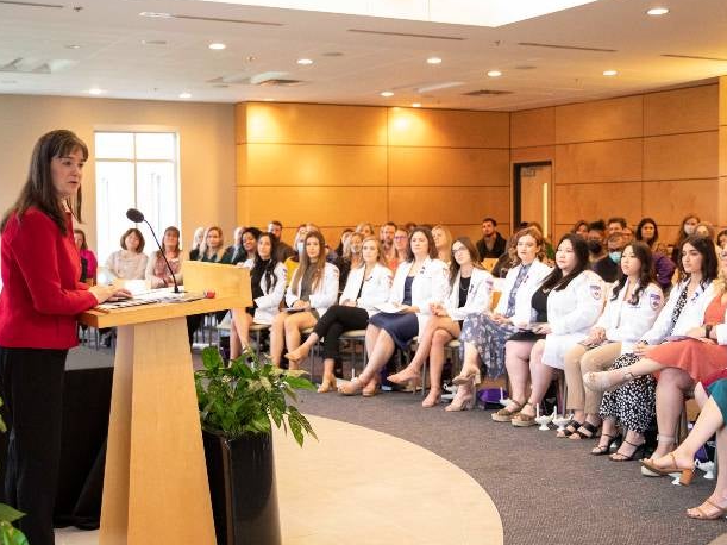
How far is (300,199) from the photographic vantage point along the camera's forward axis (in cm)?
1623

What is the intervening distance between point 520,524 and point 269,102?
11.9 m

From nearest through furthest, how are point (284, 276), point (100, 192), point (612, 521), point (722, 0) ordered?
point (612, 521) → point (722, 0) → point (284, 276) → point (100, 192)

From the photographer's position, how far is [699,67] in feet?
40.2

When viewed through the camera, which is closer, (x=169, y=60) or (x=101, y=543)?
(x=101, y=543)

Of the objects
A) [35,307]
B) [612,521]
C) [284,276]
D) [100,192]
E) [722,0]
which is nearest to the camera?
[35,307]

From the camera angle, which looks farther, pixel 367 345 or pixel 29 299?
pixel 367 345

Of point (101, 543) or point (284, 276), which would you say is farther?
point (284, 276)

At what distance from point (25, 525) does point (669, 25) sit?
24.6 ft

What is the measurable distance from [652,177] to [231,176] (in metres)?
6.56

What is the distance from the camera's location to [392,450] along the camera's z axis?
264 inches

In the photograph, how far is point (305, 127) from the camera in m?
16.3

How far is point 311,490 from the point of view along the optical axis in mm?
5687

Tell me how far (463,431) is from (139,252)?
19.4 feet

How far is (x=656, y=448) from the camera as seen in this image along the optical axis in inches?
259

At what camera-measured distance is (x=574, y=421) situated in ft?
23.2

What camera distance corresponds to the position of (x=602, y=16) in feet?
28.9

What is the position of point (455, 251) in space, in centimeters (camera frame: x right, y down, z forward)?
(76, -17, 848)

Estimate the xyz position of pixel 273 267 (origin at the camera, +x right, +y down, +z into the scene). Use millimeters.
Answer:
(-894, -53, 10138)

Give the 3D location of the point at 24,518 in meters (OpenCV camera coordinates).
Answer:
(-1.26, 0.91, 3.82)

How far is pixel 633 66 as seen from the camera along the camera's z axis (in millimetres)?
12203

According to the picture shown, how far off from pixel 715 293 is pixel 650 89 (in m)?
9.18

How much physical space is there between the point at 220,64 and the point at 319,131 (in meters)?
4.58
